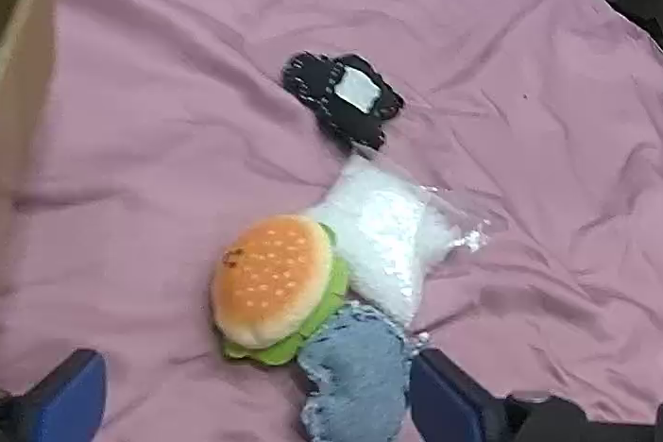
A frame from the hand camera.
Question: will need to grip the burger plush near <280, 280>, how wide is it
Answer: 6.2 centimeters

Question: What's the camera depth reading for the burger plush near <280, 280>?
Answer: 27.4 centimeters

